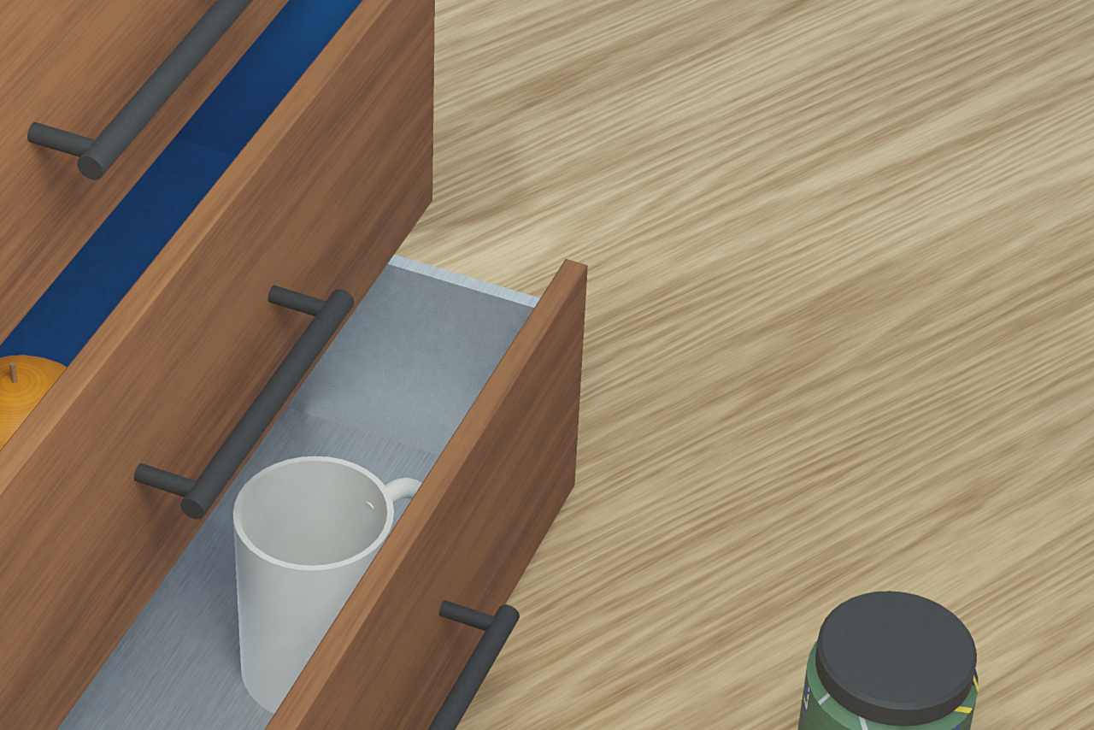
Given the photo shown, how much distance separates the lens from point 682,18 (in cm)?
188.9

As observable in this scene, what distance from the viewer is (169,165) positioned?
58.20 inches

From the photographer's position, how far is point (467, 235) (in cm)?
172.0

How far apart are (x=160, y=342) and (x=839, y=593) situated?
46.8 cm

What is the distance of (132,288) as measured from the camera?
1175 millimetres

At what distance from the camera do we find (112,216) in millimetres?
1447

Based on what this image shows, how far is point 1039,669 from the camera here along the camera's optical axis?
148.4 centimetres

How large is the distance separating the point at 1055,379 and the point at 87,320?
1.856 feet

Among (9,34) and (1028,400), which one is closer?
(9,34)

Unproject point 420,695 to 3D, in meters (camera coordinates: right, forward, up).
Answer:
(-0.060, 1.391, -0.157)

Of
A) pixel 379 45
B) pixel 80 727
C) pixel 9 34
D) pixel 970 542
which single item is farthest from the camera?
pixel 970 542

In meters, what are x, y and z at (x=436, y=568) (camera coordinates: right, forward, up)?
(-0.051, 1.354, -0.094)

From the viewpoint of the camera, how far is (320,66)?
1289 millimetres

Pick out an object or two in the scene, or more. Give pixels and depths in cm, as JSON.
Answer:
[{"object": "jar", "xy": [891, 667], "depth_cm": 130.4}]

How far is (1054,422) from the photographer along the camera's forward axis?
1.619 m

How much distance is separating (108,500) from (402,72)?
0.944 ft

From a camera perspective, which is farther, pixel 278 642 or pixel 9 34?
pixel 278 642

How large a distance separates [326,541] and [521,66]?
1.620 ft
